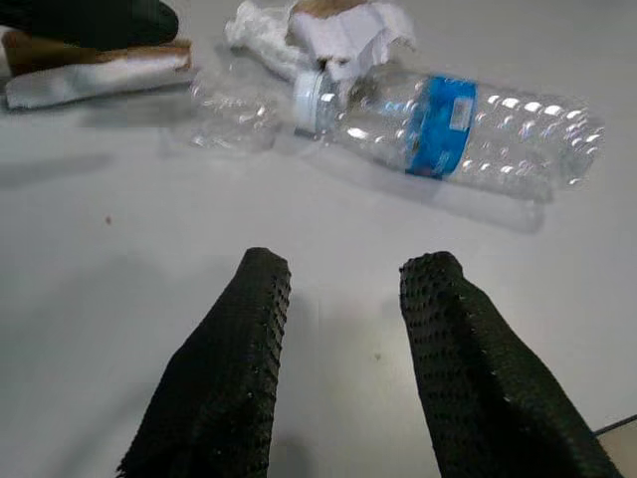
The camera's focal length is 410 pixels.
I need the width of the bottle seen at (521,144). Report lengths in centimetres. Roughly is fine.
5 cm, roughly.

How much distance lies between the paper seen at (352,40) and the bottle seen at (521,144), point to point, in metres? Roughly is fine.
Around 0.12 m.

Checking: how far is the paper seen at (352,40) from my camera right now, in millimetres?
I'd say 255 mm.

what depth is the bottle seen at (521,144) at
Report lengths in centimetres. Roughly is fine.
Estimated at 20 cm.

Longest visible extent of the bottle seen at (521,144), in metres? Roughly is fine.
Around 0.15 m long.

